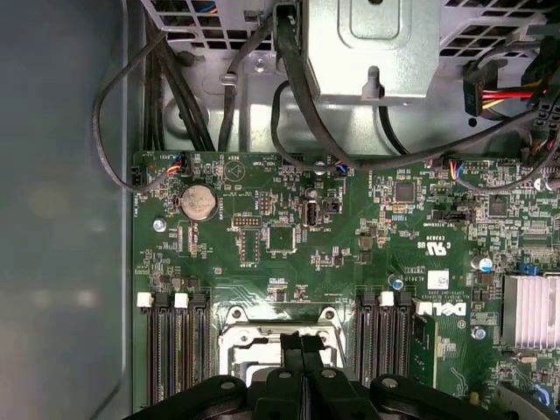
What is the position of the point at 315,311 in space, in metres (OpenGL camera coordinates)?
(0.021, -0.059, -0.209)

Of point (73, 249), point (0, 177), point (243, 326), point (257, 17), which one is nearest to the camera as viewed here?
point (0, 177)

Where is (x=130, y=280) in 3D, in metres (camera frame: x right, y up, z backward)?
(-0.088, -0.039, -0.204)

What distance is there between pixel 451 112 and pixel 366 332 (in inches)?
5.89

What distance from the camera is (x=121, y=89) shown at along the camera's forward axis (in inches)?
7.40

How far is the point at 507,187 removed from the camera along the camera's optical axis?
0.665 ft

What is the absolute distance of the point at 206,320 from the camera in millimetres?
205

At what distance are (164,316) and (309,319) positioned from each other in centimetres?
8.6

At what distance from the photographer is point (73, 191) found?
0.149 m

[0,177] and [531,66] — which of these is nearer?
[0,177]

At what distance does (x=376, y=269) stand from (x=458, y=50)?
138 millimetres

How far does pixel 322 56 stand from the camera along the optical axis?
0.123 m

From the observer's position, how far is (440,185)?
0.209m

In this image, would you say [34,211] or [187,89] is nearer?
[34,211]

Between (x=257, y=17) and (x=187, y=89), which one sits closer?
(x=257, y=17)

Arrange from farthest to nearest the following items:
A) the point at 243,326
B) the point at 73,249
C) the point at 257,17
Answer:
the point at 243,326 → the point at 257,17 → the point at 73,249

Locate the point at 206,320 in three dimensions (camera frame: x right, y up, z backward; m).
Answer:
(-0.044, -0.063, -0.205)

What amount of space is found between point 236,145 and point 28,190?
122mm

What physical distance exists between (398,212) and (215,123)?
126 millimetres

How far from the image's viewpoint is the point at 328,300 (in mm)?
209

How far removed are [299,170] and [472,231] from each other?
112mm

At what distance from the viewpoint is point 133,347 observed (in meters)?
0.205

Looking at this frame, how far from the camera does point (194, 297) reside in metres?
0.193
